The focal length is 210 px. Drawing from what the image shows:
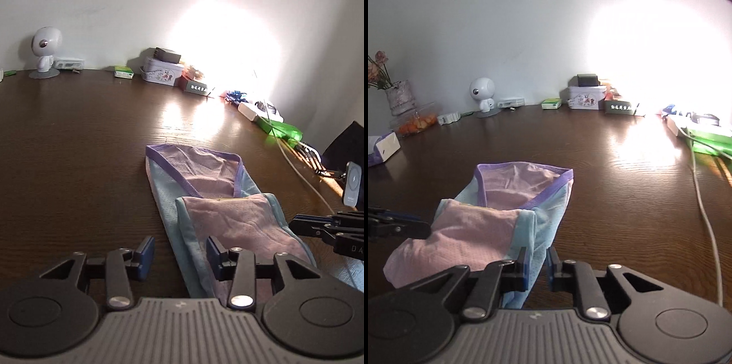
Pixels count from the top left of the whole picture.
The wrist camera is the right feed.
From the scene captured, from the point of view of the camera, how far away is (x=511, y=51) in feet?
1.92

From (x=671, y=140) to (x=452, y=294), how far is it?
16.57 inches

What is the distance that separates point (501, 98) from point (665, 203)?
658mm

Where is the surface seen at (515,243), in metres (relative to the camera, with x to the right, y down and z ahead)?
(-0.026, 0.047, 0.155)

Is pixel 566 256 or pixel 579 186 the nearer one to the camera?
pixel 566 256

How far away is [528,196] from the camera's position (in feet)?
0.84

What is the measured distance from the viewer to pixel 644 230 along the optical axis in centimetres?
19.5

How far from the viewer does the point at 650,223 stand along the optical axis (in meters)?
0.20

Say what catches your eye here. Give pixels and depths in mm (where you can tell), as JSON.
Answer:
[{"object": "white cable", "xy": [702, 213]}, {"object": "printed tin", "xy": [586, 99], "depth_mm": 535}]

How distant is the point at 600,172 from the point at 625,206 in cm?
7.6

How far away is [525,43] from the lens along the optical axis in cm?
55.5

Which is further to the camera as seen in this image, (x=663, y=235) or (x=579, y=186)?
(x=579, y=186)

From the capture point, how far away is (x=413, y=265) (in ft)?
0.46

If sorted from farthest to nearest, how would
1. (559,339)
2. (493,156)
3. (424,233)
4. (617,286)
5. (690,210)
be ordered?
1. (493,156)
2. (690,210)
3. (424,233)
4. (617,286)
5. (559,339)

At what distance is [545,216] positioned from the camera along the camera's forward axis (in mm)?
214

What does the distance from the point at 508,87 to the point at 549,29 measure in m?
0.25

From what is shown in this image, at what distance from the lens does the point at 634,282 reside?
7.4cm

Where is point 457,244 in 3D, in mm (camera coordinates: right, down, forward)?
(-80, 52, 161)
